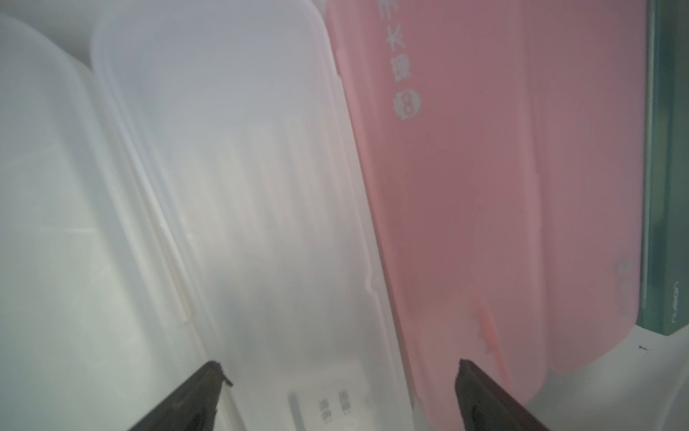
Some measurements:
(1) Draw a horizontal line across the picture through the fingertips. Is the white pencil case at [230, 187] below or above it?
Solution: In the picture, the white pencil case at [230, 187] is above the fingertips.
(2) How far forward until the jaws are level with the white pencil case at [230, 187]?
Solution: Around 3.0 cm forward.
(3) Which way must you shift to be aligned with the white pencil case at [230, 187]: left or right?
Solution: Left, as far as I can tell.
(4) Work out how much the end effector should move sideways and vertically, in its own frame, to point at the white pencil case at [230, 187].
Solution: It's 4.5 cm left and 5.8 cm up in the gripper's frame.
